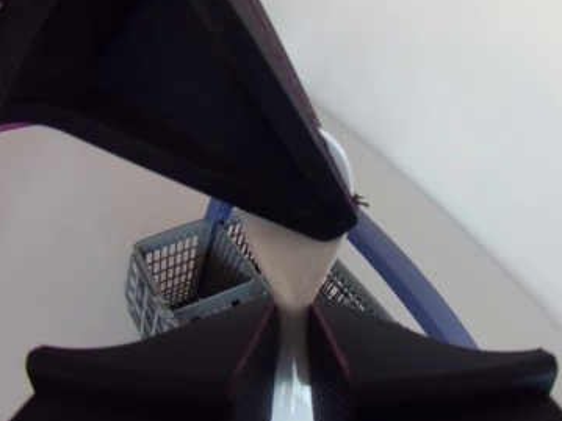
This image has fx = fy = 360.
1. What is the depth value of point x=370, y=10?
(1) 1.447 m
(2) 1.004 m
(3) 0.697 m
(3)
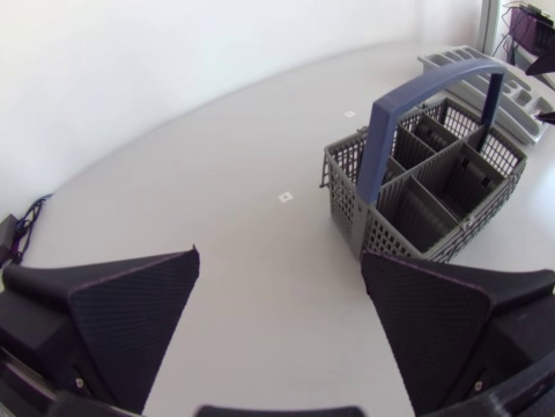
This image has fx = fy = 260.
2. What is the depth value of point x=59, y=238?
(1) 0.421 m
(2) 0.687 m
(1)
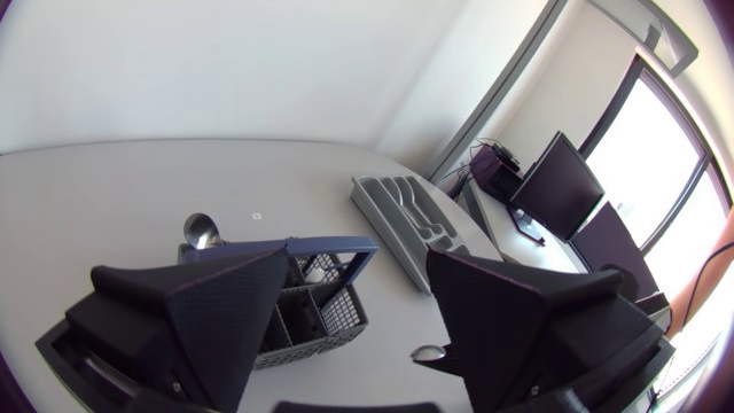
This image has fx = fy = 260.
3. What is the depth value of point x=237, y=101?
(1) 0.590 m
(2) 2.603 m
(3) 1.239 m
(1)
